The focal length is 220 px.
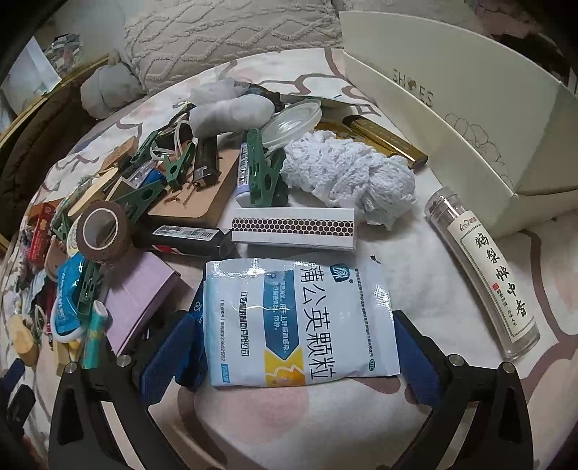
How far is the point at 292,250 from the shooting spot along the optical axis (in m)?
0.120

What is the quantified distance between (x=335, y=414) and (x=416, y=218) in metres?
0.113

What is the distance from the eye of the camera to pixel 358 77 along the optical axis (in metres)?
0.210

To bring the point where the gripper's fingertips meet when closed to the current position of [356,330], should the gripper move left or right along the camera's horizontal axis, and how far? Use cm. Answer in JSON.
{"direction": "right", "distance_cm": 2.8}

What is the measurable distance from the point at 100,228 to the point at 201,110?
0.117 m

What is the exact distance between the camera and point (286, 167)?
0.410ft

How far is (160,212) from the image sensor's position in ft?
0.458

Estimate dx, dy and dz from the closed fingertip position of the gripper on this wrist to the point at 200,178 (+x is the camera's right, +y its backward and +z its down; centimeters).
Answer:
(-6.2, -0.8, -8.4)

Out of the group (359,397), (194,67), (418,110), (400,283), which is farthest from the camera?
(194,67)

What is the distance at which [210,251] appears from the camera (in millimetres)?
119

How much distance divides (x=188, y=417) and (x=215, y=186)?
5.61 inches

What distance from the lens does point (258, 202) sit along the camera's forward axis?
0.125 m

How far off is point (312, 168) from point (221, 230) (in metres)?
0.063

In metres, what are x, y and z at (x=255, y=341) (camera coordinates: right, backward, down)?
(-0.016, -0.093, 0.041)

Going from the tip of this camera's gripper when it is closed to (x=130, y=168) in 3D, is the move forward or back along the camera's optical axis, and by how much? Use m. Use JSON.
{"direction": "forward", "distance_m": 0.058}

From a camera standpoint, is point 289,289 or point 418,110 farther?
point 418,110

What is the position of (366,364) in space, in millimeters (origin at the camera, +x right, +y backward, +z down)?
(32, -83, 50)

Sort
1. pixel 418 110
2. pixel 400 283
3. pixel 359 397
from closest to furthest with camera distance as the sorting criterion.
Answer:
pixel 359 397
pixel 400 283
pixel 418 110

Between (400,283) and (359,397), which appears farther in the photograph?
(400,283)

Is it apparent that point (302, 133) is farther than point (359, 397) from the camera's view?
Yes

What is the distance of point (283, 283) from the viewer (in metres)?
0.105

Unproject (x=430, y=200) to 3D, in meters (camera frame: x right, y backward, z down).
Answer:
(0.083, -0.112, -0.029)

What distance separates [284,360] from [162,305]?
0.082m

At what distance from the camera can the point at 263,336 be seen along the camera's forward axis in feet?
0.306

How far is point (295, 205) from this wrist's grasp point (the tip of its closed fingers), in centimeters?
6.4

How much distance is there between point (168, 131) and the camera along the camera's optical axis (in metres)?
0.195

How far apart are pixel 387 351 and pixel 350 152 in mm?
97
